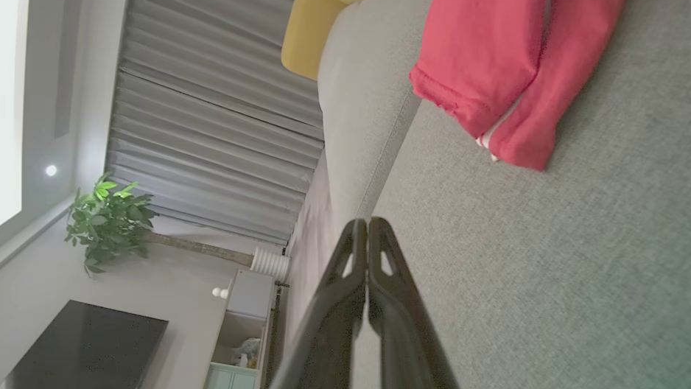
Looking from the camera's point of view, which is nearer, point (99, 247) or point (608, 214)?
point (608, 214)

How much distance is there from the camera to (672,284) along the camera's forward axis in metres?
0.107

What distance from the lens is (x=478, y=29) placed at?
212mm

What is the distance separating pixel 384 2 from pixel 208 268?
329.7 cm

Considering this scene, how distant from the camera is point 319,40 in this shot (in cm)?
269.0

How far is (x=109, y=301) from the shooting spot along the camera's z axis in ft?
9.414

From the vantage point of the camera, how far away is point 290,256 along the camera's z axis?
3.756 meters

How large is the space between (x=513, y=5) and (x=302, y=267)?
286.8 centimetres

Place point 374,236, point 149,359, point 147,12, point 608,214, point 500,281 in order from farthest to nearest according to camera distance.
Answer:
point 147,12
point 149,359
point 500,281
point 608,214
point 374,236

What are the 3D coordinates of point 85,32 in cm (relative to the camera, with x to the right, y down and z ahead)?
(-225.9, -141.5, 322.4)

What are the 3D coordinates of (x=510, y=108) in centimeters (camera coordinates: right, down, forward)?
(8.7, -4.5, 18.7)

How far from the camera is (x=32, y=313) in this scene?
8.396 feet

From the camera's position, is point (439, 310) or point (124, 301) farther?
point (124, 301)

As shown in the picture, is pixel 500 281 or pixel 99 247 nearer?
pixel 500 281

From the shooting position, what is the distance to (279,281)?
345.2 cm

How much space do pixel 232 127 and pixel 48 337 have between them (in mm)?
2244

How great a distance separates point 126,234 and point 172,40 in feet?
5.875

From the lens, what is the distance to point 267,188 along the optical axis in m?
4.018

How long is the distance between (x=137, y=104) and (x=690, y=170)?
414.3 centimetres

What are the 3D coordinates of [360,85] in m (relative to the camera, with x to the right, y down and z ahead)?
(0.032, -0.230, 0.772)

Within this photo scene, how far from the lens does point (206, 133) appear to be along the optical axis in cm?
373.5

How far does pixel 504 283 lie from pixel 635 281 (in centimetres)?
6.1

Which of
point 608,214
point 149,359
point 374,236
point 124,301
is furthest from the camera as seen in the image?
point 124,301
